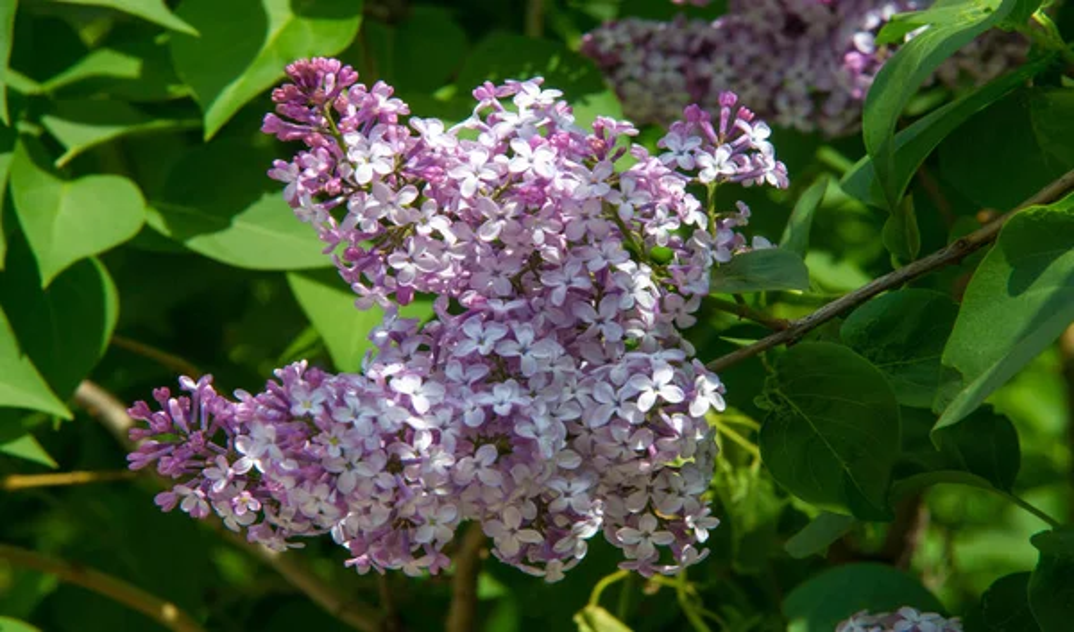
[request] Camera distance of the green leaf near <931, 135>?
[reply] 0.543 meters.
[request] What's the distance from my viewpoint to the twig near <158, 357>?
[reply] 0.744 meters.
